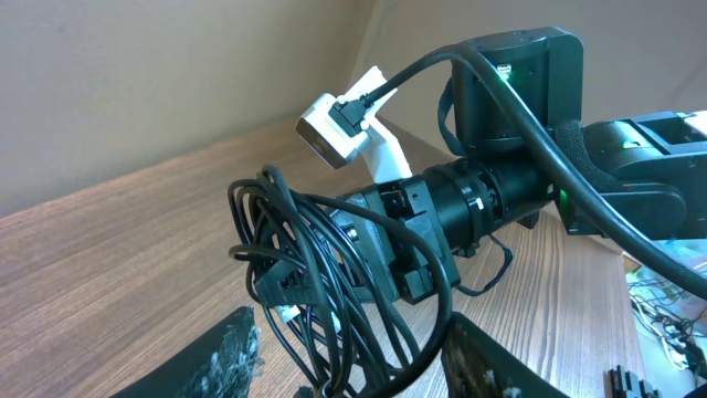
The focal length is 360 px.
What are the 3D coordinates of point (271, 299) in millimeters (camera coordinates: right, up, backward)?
(-42, -50, -181)

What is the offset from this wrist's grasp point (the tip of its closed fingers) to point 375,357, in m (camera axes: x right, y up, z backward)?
(0.009, -0.030, -0.048)

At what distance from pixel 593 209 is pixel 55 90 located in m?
0.516

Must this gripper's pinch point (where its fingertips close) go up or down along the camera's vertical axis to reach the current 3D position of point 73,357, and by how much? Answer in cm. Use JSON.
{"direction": "down", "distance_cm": 11.1}

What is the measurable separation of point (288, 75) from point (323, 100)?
578mm

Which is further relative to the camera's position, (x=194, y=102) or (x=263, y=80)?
(x=263, y=80)

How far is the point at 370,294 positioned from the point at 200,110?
21.17 inches

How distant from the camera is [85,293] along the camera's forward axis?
372 mm

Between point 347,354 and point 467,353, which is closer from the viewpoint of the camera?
point 467,353

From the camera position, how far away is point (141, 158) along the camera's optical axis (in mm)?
547

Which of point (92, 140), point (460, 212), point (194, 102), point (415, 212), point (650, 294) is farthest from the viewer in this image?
point (650, 294)

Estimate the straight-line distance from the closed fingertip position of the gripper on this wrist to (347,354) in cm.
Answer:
5.3

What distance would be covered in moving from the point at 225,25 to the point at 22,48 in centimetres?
26.0

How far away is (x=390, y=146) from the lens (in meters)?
0.223

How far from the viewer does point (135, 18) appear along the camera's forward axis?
0.426 metres

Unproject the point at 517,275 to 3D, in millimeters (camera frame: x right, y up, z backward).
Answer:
(293, -136, -638)

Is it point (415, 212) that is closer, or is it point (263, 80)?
point (415, 212)

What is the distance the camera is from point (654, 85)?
2.219ft

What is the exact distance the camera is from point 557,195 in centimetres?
22.6

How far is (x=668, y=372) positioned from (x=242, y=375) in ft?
8.534

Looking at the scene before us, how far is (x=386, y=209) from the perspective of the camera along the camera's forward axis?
203 mm

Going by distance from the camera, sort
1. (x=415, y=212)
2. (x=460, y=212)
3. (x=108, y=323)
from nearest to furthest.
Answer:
(x=415, y=212) < (x=460, y=212) < (x=108, y=323)

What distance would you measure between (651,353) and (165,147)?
2.545m

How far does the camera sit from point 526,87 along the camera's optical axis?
0.662ft

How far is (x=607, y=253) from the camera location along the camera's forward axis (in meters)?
0.811

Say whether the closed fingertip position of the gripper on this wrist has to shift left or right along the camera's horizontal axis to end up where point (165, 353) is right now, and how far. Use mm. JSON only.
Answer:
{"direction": "left", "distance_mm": 187}

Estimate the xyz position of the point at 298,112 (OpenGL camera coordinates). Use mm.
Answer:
(-132, 210, -857)
